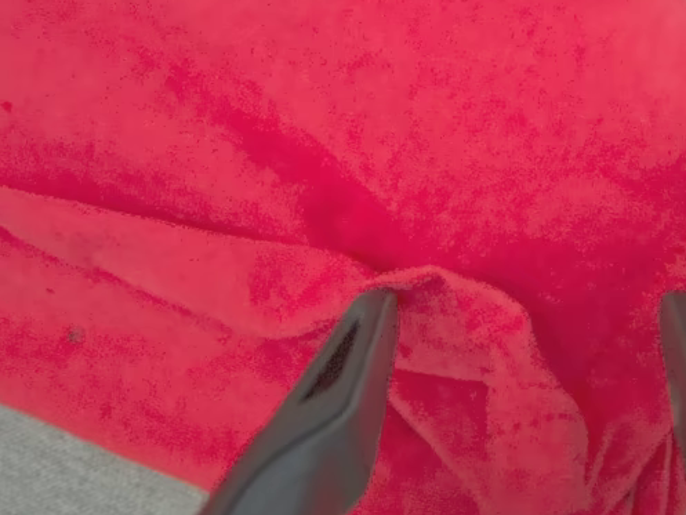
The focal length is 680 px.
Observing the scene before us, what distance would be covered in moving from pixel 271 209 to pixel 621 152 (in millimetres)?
67

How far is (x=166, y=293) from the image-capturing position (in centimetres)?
13.9

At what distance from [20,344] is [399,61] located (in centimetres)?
9.7

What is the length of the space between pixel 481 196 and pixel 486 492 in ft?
0.18

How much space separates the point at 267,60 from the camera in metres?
0.14

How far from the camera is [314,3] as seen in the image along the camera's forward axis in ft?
0.43

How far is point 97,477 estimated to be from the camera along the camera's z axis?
0.15 metres

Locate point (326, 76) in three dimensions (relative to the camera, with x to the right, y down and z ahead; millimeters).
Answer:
(-3, -34, 132)

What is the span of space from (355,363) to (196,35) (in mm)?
78

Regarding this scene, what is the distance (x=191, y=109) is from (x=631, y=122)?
8.3 centimetres

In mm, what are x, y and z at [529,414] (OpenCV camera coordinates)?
(33, 28, 116)

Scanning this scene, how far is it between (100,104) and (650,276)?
11.1cm

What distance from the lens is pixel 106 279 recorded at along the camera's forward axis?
0.15 metres

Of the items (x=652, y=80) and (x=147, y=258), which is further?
(x=147, y=258)

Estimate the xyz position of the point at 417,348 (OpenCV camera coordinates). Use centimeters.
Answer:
(1.4, 1.7, 12.5)

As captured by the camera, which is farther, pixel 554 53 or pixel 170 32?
pixel 170 32

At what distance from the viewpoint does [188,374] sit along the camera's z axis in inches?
5.69

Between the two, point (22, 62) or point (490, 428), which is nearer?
point (490, 428)

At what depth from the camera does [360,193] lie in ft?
0.43

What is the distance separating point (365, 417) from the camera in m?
0.09

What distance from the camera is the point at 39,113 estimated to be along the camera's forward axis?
15.0cm
